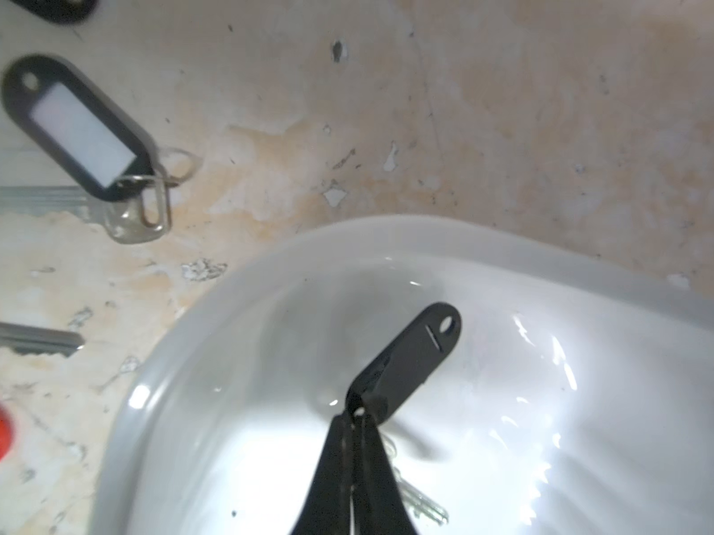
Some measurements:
<question>From this vantage point, how far off is point (369, 47)? A rough figure will do.</question>
<answer>10 cm.</answer>
<question>Can you tell if point (248, 159) is closer to the camera than point (434, 486)? Reply YES or NO.</question>
<answer>YES.</answer>
<question>depth of point (438, 455)
A rough figure will do.</question>
<answer>13 cm.</answer>
<question>In the actual world, point (434, 486) is how far from point (276, 512)? A rough figure will do.</question>
<answer>6 cm.</answer>
<question>What's the distance from my viewpoint to point (542, 477)? A rough figure will do.</question>
<answer>13 cm.</answer>
<question>Give an estimate of the distance between point (587, 251) and point (542, 477). A rough figure will do.</question>
<answer>9 cm.</answer>
<question>From where this photo was taken, how far away is point (587, 251)? A rough figure will do.</question>
<answer>13 cm.</answer>
